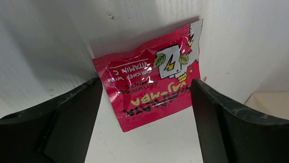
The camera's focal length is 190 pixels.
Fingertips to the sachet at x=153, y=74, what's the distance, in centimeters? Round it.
1

